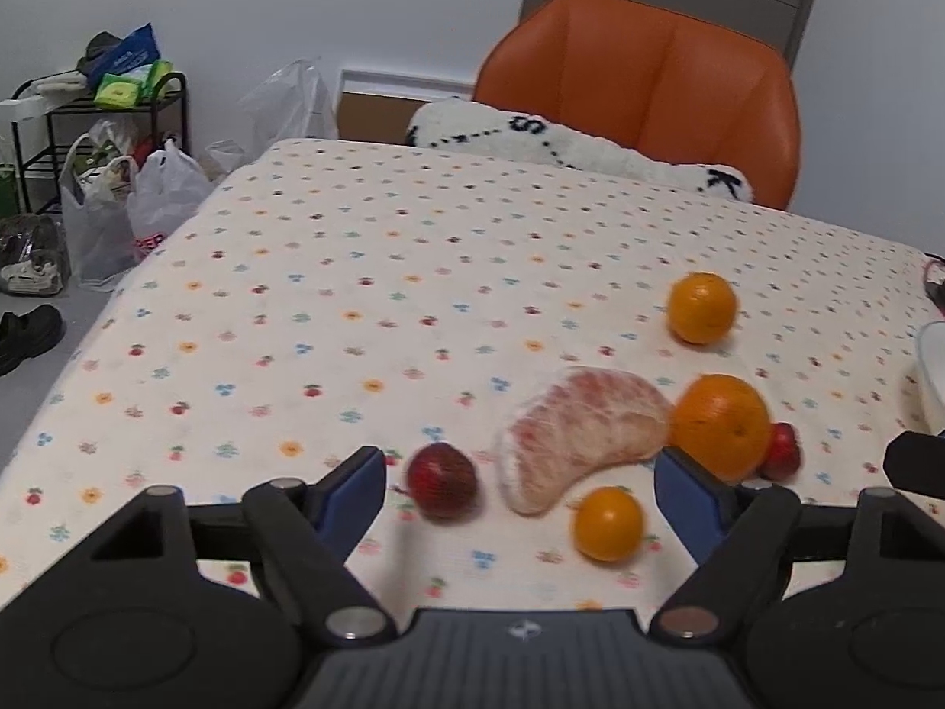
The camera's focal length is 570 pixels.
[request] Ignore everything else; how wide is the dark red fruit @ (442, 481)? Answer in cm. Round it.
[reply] 2 cm
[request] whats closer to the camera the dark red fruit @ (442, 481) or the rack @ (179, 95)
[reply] the dark red fruit
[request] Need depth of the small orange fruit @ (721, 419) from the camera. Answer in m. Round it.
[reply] 0.21 m
